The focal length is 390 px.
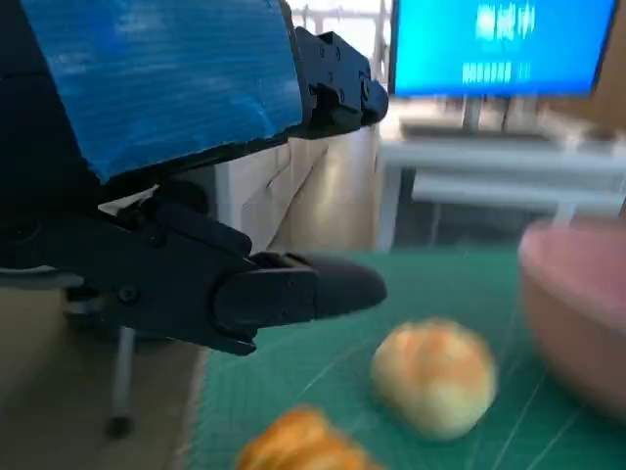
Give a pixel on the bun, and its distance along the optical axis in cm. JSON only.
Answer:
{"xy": [434, 378], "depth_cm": 24.2}

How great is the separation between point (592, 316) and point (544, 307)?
0.114 ft

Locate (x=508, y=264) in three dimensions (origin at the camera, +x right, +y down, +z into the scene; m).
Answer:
(0.249, 0.035, 0.483)

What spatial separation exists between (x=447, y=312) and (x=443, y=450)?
0.160 m

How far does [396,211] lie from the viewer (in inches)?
45.00

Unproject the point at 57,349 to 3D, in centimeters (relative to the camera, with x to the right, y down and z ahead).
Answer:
(-86.2, 37.7, 128.6)

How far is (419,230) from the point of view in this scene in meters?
1.180

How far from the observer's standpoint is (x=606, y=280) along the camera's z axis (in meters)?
0.338

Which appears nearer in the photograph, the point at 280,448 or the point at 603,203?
the point at 280,448

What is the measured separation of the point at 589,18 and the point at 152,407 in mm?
1516

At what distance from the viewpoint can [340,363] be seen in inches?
11.93

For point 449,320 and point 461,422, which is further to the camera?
point 449,320

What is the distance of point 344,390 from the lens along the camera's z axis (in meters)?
0.278

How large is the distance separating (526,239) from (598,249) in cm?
9.7

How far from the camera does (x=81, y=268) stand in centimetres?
7.0

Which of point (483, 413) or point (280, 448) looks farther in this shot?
point (483, 413)

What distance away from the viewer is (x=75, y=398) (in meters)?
1.111

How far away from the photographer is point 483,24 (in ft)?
3.005

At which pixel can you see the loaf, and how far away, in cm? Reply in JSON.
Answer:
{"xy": [298, 445], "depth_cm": 18.5}
